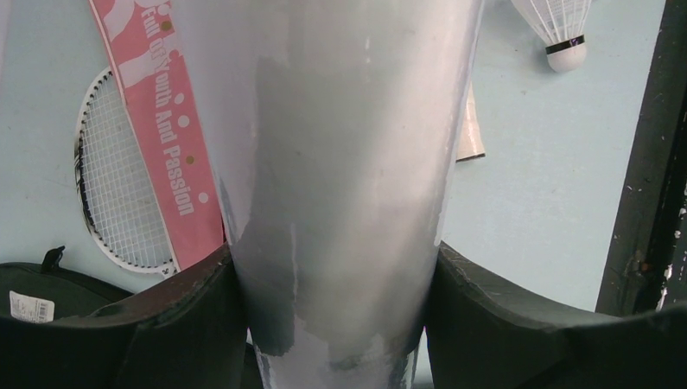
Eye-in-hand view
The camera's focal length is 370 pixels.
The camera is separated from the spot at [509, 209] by 31.8cm.
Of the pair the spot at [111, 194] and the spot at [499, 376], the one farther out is the spot at [111, 194].
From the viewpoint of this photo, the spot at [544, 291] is 31.2cm away.
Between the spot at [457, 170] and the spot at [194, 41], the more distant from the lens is the spot at [457, 170].
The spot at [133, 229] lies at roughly 41.2cm from the camera.
